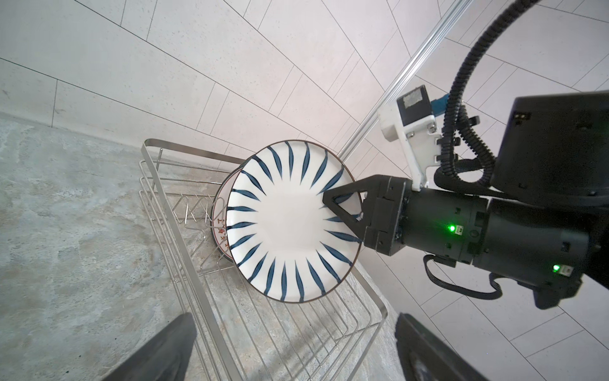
- Along the gripper's forward direction, how far do the fingertips have left to the dish rack near (261, 337)? (in cm) Answer in JSON.
- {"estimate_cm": 15.0}
- left or right of the jaws: the dish rack near (261, 337)
Answer in JSON.
- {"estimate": "left"}
- Estimate how far from the lens the blue-striped plate near (295, 249) is. (in cm) Answer in JSON.
- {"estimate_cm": 28.2}
- in gripper frame, up/down to the dish rack near (261, 337)? (in cm) Answer in JSON. Use signs: + is down.
- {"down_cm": 23.9}
- sideways move needed to align with the blue-striped plate near (295, 249)? (in cm) Answer in JSON. Use signs: + is left.
- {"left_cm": -0.4}
